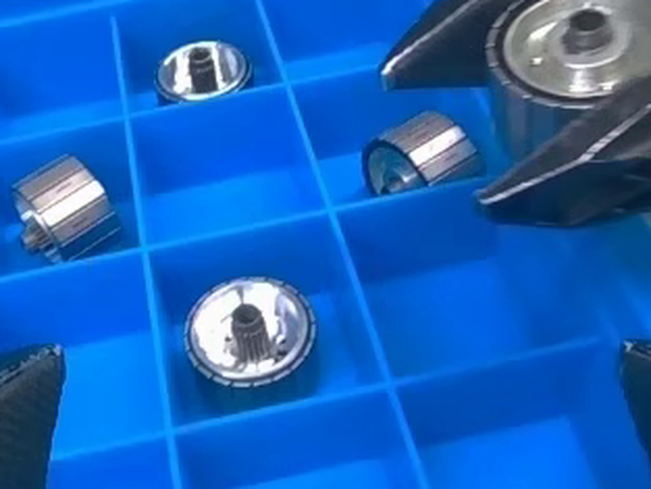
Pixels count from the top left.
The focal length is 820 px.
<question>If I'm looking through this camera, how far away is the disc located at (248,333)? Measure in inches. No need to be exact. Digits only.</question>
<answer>8</answer>
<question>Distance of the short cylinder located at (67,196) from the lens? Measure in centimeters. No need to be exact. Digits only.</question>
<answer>23</answer>
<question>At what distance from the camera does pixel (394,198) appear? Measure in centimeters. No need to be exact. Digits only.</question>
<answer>22</answer>
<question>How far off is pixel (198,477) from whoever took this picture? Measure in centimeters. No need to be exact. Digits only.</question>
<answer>20</answer>
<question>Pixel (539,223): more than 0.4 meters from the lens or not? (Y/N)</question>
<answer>N</answer>
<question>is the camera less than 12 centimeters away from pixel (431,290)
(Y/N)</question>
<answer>N</answer>
